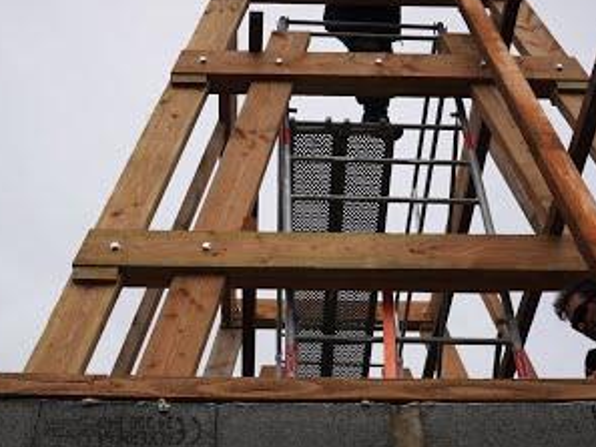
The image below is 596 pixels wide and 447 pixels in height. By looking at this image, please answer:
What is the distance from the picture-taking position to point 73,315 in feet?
9.22

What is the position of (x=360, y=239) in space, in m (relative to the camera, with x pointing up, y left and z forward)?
(-0.08, -0.30, 3.27)

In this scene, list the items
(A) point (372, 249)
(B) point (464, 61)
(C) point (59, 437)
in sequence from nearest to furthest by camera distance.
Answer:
(C) point (59, 437) → (A) point (372, 249) → (B) point (464, 61)

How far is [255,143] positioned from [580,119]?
1756 millimetres

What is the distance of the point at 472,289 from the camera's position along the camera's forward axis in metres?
3.33

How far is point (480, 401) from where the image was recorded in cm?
231

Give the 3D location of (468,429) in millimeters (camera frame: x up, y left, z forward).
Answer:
(-691, -568, 2248)

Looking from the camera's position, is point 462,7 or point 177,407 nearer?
point 177,407

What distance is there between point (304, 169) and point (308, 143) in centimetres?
22

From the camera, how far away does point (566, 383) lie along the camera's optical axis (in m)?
2.38

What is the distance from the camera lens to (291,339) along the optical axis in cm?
395

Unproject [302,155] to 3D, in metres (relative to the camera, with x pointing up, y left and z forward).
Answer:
(0.57, -0.03, 5.52)

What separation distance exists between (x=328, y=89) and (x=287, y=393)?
2769 millimetres

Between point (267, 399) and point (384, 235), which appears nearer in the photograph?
point (267, 399)

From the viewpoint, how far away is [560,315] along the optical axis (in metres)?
3.59

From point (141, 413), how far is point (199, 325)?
0.70m

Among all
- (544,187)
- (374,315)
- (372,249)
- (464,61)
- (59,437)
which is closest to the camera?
(59,437)

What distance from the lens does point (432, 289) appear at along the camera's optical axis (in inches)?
134

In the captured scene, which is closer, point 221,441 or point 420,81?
point 221,441

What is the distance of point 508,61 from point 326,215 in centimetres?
235

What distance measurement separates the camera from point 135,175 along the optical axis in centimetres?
348

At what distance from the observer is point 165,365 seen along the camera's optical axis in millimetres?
2700

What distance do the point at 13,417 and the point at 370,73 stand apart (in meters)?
3.26
